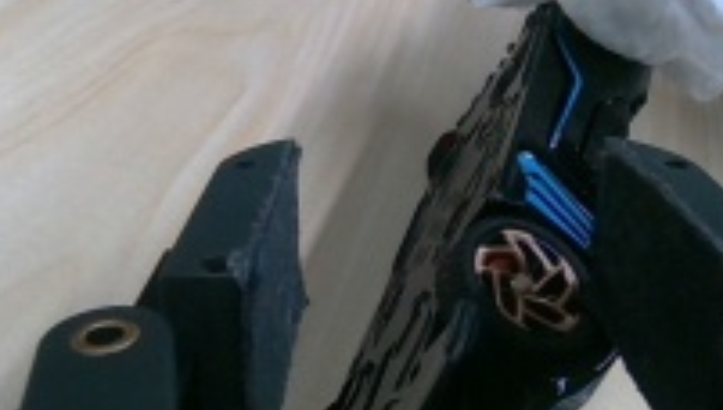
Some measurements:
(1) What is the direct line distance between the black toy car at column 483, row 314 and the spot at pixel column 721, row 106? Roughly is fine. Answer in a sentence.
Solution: As the crow flies, the black toy car at column 483, row 314 to the spot at pixel column 721, row 106 is 25 cm.
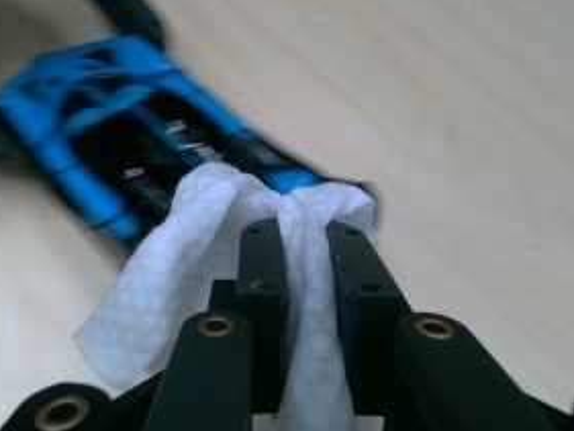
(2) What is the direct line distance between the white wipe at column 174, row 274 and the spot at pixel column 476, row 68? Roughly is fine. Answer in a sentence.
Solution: As the crow flies, the white wipe at column 174, row 274 to the spot at pixel column 476, row 68 is 21 cm.
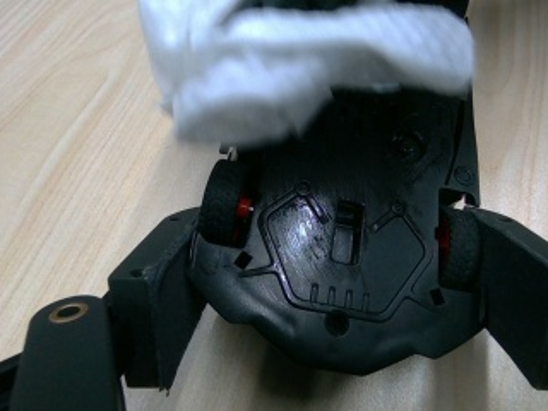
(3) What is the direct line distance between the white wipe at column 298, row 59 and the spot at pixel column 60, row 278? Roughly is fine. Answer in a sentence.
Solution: As the crow flies, the white wipe at column 298, row 59 to the spot at pixel column 60, row 278 is 10 cm.
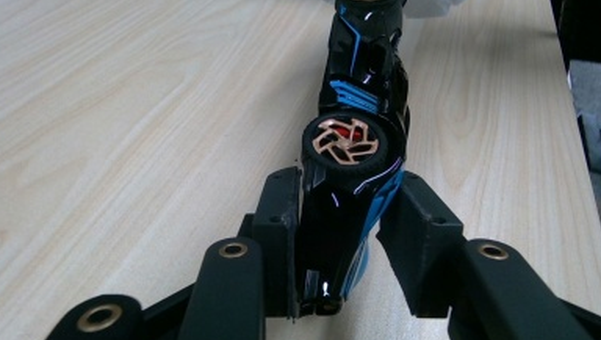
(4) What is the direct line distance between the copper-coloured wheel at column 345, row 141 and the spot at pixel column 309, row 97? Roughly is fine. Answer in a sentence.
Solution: As the crow flies, the copper-coloured wheel at column 345, row 141 to the spot at pixel column 309, row 97 is 12 cm.
